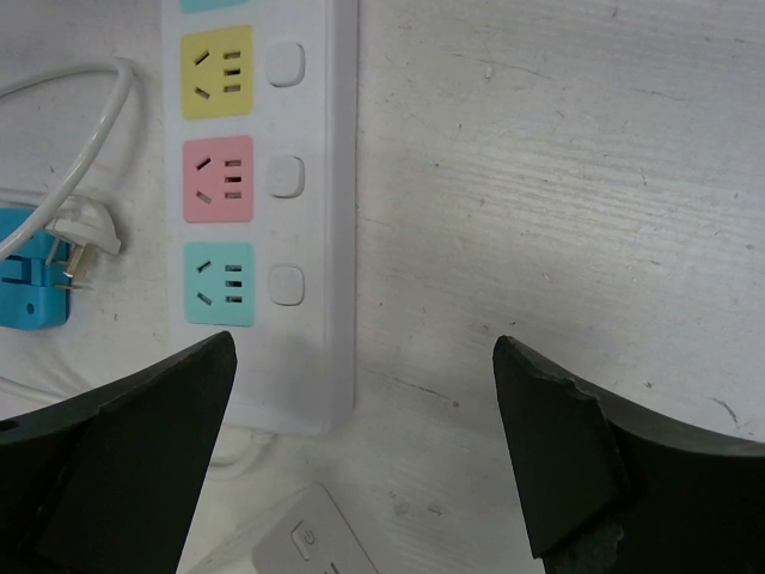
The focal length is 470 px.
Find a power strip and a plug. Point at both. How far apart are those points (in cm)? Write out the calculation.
Power strip: at (261, 71), depth ≈ 17.8 cm
Plug: at (84, 224), depth ≈ 22.0 cm
Offset across the image ≈ 10.8 cm
Depth offset = 22.0 - 17.8 = 4.2 cm
Straight-line distance = sqrt(offset across the image^2 + depth offset^2) = sqrt(10.8^2 + 4.2^2) = 11.6 cm
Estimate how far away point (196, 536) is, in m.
0.245
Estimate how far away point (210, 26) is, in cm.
18.3
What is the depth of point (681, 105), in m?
0.162
